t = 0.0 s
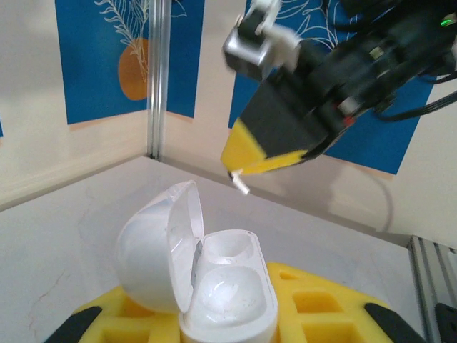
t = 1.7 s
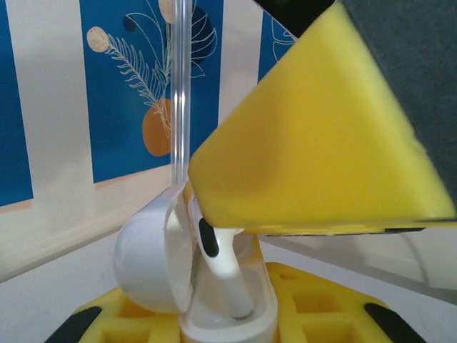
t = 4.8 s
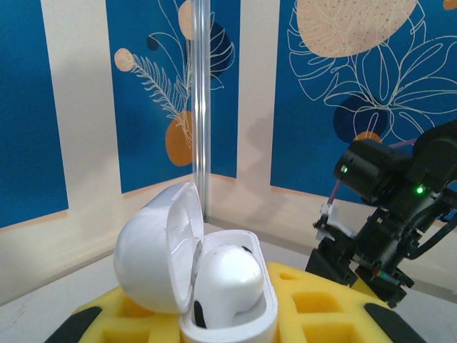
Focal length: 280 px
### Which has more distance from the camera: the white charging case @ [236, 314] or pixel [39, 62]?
Pixel [39, 62]

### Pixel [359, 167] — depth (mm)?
362 millimetres

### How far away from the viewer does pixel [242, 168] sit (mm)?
812 millimetres

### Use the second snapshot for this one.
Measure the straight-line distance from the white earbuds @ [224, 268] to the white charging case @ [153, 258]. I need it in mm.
15 millimetres

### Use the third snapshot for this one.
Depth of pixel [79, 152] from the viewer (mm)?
581 millimetres

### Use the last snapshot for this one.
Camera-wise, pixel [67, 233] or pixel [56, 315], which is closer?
Pixel [56, 315]

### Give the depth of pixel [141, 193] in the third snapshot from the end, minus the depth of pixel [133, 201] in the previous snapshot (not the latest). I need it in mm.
-117 millimetres

